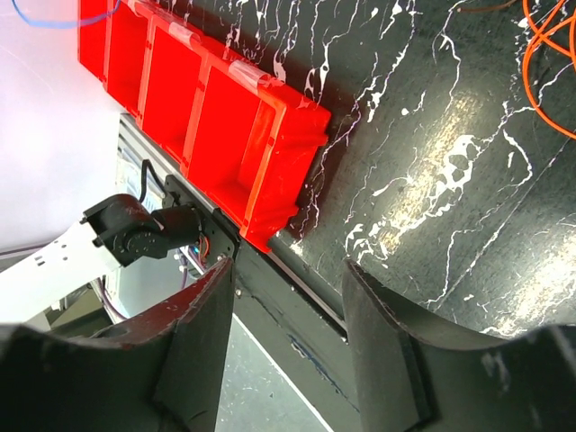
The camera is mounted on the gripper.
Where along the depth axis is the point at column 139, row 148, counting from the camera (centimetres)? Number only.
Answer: 66.2
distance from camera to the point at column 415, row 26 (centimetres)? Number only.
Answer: 28.0
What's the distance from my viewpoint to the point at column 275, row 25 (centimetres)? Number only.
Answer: 37.9
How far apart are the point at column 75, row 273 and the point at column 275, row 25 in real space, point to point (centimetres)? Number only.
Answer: 37.4
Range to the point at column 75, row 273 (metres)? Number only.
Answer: 0.428
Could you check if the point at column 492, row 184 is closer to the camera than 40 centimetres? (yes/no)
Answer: yes
